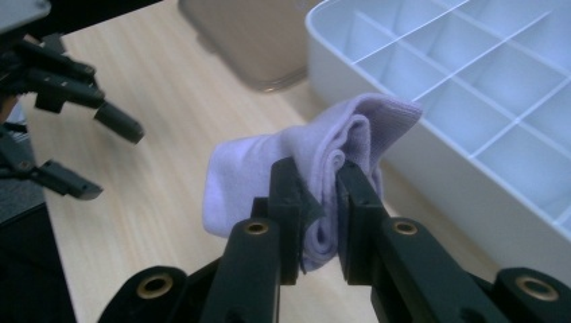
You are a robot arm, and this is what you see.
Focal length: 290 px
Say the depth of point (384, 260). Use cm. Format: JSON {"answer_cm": 6.4}
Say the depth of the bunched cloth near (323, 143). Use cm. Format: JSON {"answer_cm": 8.8}
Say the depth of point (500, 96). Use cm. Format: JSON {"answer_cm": 29.8}
